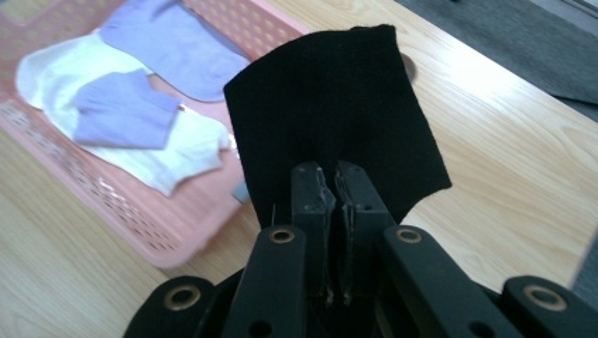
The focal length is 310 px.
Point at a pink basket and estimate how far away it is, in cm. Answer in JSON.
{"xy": [167, 227], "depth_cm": 28.1}
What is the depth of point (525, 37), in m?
1.133
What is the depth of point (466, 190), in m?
0.302
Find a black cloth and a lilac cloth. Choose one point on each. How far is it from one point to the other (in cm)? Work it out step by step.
Black cloth: at (325, 109), depth ≈ 11.6 cm
Lilac cloth: at (127, 111), depth ≈ 30.3 cm
Difference in the image plane ≈ 18.3 cm
Depth difference = 30.3 − 11.6 = 18.7 cm
Straight-line distance = √(difference in the image plane² + depth difference²) = √(18.3² + 18.7²) = 26.2 cm
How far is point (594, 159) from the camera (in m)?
0.315
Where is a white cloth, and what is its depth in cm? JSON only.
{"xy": [57, 69], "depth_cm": 32.1}
